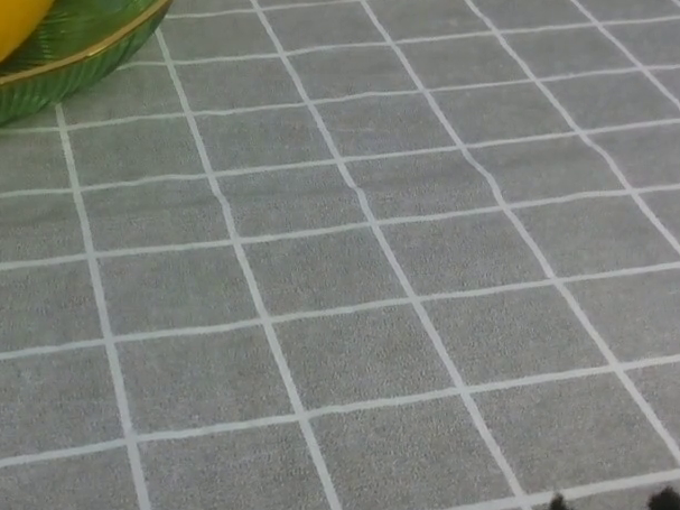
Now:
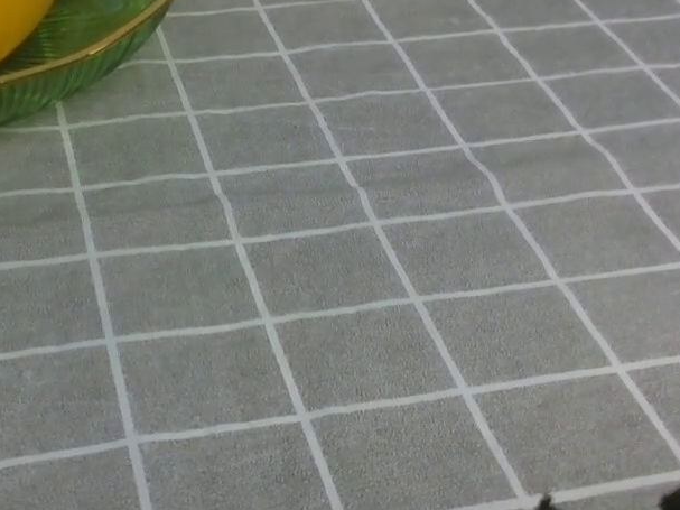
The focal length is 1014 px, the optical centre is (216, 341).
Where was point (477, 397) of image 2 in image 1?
[475, 396]
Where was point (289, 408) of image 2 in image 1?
[287, 407]
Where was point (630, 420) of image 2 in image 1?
[627, 420]
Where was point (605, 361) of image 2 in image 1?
[603, 360]
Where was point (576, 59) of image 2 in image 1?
[574, 61]
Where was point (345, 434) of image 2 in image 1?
[343, 433]
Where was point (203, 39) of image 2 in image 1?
[202, 41]
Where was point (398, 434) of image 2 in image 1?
[396, 433]
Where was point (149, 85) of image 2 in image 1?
[148, 87]
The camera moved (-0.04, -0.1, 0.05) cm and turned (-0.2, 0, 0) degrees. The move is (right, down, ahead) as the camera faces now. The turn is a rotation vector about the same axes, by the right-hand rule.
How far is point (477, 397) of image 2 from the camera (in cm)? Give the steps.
In image 1: (475, 396)
Lens distortion: small
With the camera's turn undone = (475, 396) rotated by (0.2, 0, 0) degrees = (475, 392)
Shift in y = 392 - 397 = -5 px, too small to triangulate
Depth by eye ≈ 28.9 cm
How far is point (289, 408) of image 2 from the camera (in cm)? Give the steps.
In image 1: (287, 407)
Lens distortion: small
With the camera's turn undone = (287, 407) rotated by (0.2, 0, 0) degrees = (287, 403)
Shift in y = 403 - 408 = -5 px, too small to triangulate
Depth by eye ≈ 28.4 cm
